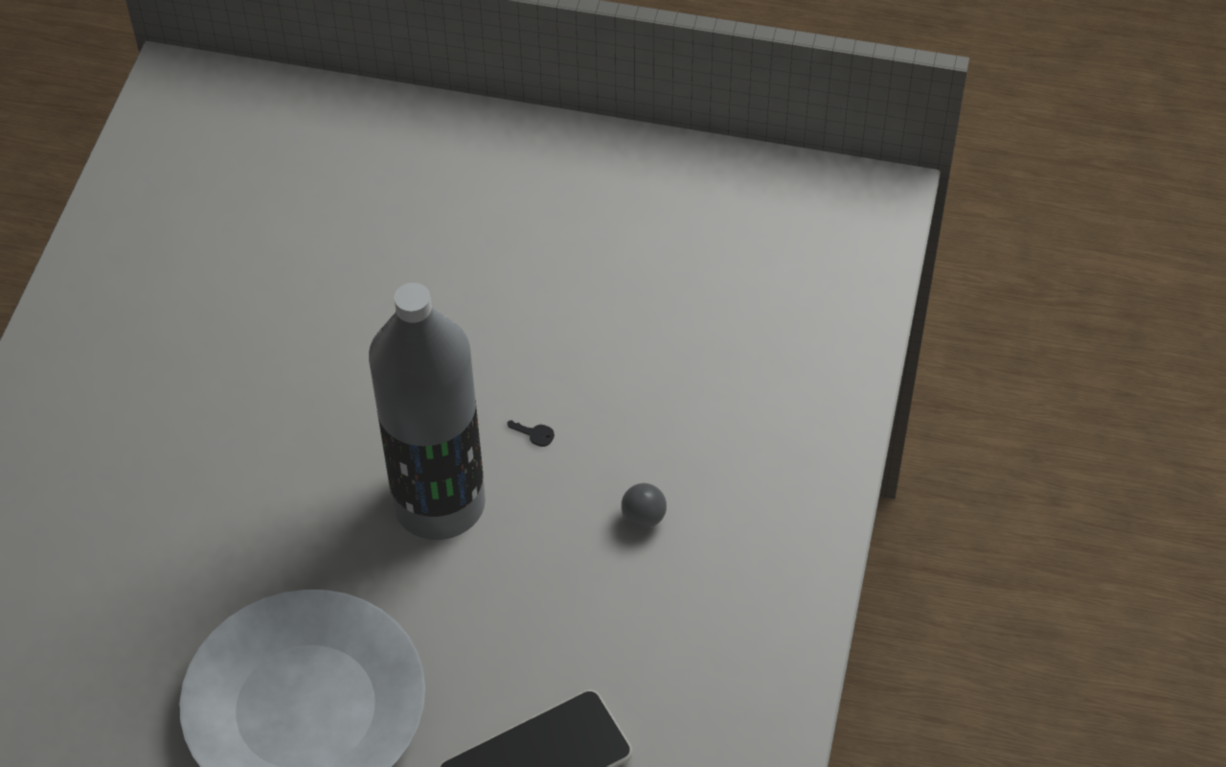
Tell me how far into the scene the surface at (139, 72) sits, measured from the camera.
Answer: That's 2.46 m.
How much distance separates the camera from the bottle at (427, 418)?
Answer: Roughly 1.94 m.
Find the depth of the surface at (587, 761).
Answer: Roughly 1.96 m.
